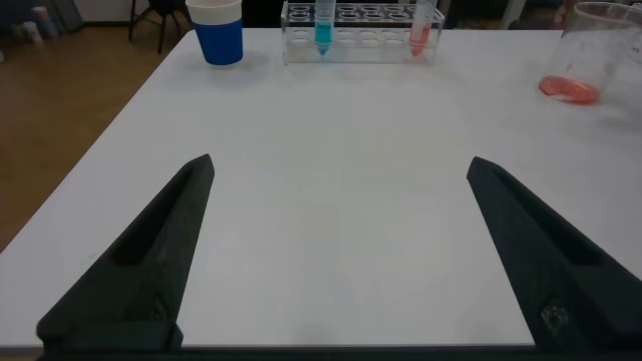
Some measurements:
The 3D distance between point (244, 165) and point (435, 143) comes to 8.3 inches.
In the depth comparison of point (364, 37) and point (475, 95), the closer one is point (475, 95).
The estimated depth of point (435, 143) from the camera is 14.3 inches.
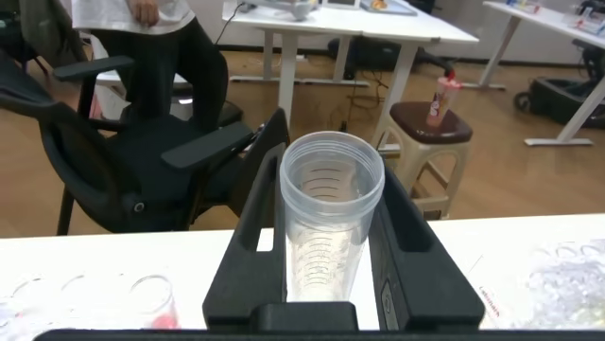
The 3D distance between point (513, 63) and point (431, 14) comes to 52.2 inches.
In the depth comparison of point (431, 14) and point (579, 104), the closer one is point (579, 104).
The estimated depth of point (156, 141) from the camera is 37.7 inches.
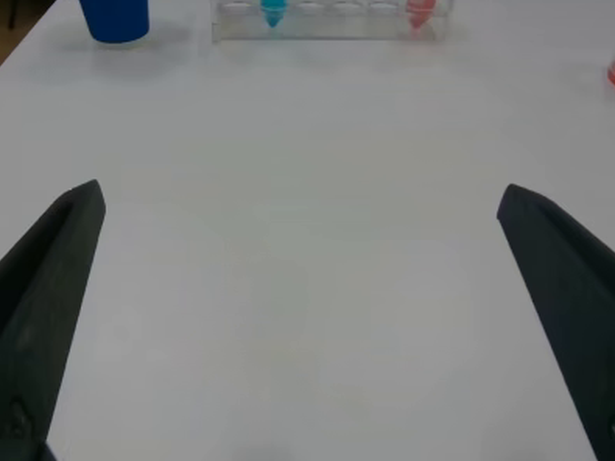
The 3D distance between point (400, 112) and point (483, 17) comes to 9.4 inches.
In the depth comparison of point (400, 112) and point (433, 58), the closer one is point (400, 112).
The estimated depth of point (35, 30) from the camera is 19.5 inches.
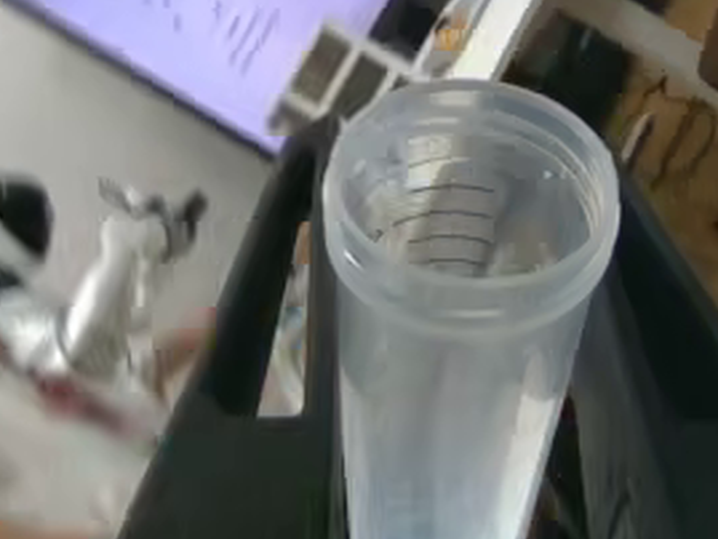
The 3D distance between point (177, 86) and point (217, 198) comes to 15.7 inches.
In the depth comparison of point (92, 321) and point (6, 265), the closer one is point (92, 321).
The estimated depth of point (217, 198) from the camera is 112.0 inches.
